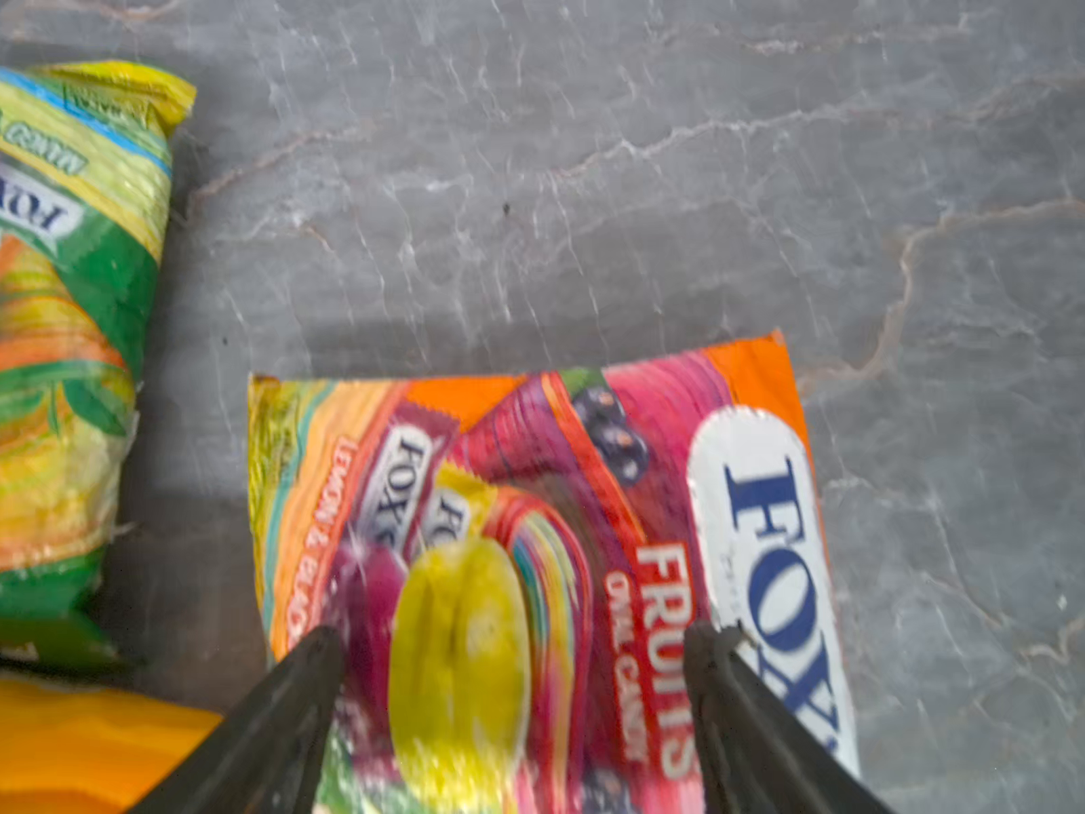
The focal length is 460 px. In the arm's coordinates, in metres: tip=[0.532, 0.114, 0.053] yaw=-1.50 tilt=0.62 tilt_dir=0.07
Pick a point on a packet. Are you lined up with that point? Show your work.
Packet: pixel (511, 527)
Going straight down, the gripper lands at: (503, 650)
Error right in the picture ≈ 0.002 m
Error up in the picture ≈ 0.023 m
Picture right, in the arm's axes = (cos(yaw), sin(yaw)) = (cos(-1.50), sin(-1.50)) = (0.071, -0.997)
Picture up, in the arm's axes = (-sin(yaw), cos(yaw)) = (0.997, 0.071)
Move = error right × picture right + error up × picture up = 0.002 × (0.071, -0.997) + 0.023 × (0.997, 0.071) = (0.023, 0.000) m
New position = tip + move = (0.532, 0.114) + (0.023, 0.000) = (0.555, 0.114) m
Distance to move = √(0.023² + 0.000²) = 0.023 m
Lined up (within 0.02 m)? 0.023 ≥ 0.02, so no
